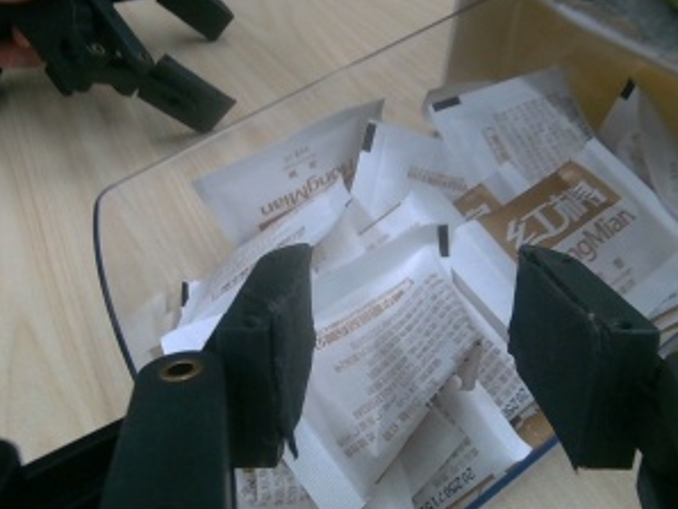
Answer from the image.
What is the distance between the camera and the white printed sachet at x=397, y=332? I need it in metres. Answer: 0.121 metres
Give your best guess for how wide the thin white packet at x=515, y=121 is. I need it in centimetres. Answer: 4.5 centimetres
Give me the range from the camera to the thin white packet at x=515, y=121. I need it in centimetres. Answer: 16.6 centimetres
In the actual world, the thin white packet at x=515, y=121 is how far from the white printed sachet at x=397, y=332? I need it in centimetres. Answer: 8.9 centimetres
